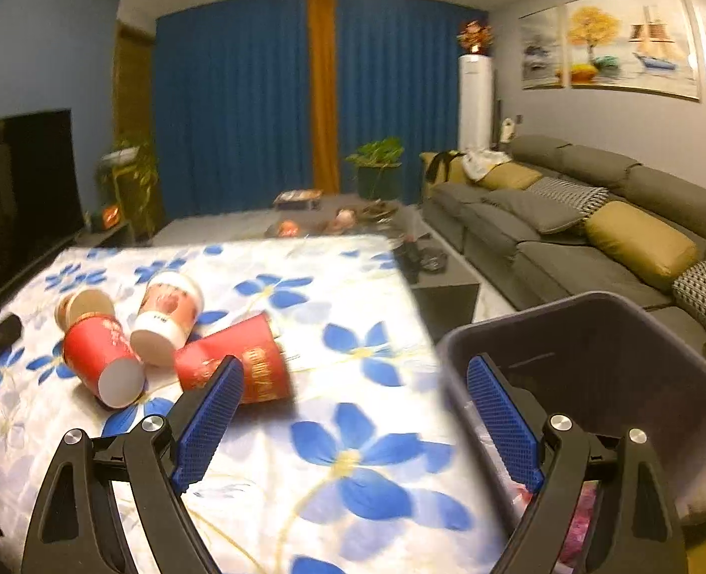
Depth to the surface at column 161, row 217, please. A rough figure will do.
approximately 282 cm

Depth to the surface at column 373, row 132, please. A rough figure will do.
approximately 293 cm

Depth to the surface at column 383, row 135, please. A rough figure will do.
approximately 295 cm

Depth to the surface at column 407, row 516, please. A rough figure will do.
approximately 15 cm

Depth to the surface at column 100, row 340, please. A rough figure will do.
approximately 20 cm

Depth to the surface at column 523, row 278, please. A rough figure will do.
approximately 127 cm

